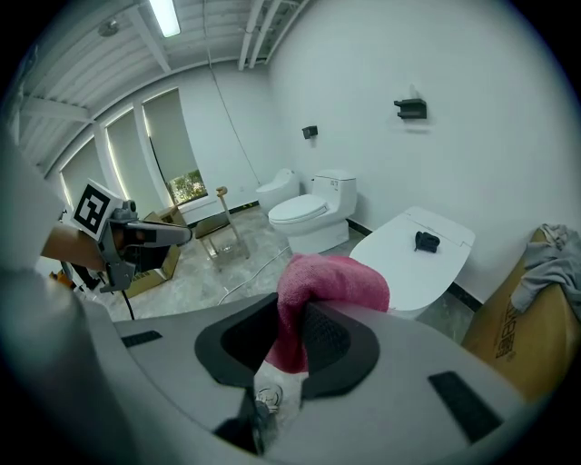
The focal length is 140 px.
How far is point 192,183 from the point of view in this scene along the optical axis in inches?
84.83

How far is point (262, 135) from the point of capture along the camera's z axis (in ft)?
6.86

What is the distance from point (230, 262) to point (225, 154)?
6.066 ft

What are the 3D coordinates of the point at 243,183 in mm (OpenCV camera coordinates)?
(-843, -880, 2369)

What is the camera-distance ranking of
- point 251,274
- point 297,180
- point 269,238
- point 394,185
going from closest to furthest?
point 394,185, point 251,274, point 269,238, point 297,180

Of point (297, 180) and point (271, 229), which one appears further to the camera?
point (297, 180)

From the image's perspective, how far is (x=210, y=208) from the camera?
2339mm

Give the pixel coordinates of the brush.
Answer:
(266, 398)

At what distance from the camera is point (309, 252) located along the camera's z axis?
3.968 feet

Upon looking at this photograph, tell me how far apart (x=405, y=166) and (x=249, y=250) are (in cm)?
154.3

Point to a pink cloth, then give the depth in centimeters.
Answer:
(331, 281), 9.2 centimeters

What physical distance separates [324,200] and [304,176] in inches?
44.04

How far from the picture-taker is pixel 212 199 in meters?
2.29

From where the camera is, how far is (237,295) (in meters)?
0.97

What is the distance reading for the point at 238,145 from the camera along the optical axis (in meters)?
2.05

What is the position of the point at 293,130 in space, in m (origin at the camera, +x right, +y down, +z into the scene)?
(0.057, -1.463, 1.731)

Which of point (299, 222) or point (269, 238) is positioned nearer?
point (299, 222)

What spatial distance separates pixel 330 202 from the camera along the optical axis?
1056 millimetres

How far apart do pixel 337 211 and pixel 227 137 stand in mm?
2191
